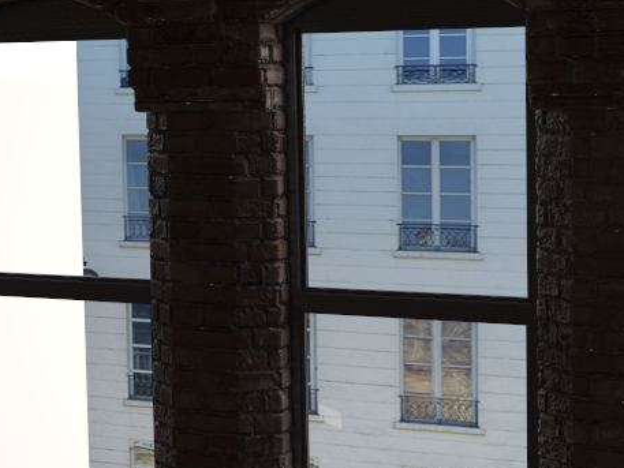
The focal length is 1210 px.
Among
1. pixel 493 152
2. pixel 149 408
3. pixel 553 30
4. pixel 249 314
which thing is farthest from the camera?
pixel 149 408

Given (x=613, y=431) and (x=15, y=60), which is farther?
(x=15, y=60)

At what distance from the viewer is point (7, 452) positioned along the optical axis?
5043 mm

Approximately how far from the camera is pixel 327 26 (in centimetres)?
425

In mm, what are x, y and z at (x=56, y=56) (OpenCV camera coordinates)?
(-991, -693, 4759)

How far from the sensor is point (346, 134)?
169 inches

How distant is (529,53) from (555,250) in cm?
64

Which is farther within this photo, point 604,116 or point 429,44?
point 429,44

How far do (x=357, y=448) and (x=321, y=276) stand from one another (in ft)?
2.06

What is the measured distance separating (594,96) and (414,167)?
0.74 meters

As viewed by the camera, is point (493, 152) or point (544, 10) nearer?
point (544, 10)

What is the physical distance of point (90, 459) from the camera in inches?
192

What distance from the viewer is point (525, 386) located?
411 centimetres

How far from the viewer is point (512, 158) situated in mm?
4057

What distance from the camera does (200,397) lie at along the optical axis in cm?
444

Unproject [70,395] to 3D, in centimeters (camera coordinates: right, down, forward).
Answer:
(-94, 63, 489)

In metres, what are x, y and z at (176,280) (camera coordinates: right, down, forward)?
(-0.48, 0.16, 4.43)

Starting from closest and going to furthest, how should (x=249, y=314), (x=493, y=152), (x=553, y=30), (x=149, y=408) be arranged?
(x=553, y=30)
(x=493, y=152)
(x=249, y=314)
(x=149, y=408)

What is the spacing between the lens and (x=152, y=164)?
4475 mm

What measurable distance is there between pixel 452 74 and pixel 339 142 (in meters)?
0.49

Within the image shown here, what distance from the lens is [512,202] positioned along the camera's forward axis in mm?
4075

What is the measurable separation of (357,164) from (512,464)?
117 cm

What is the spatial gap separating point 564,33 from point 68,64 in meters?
2.01
